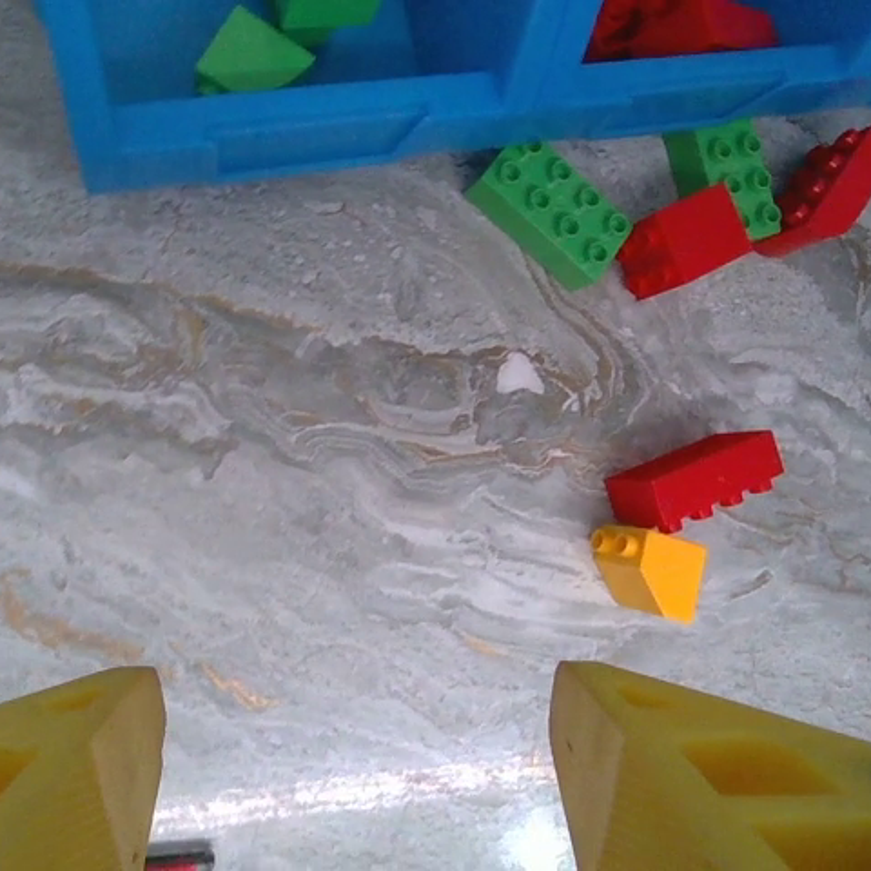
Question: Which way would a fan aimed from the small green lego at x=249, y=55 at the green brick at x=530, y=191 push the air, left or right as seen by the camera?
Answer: Right.

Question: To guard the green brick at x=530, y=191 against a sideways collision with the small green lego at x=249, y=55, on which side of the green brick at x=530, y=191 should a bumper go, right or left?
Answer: Left.

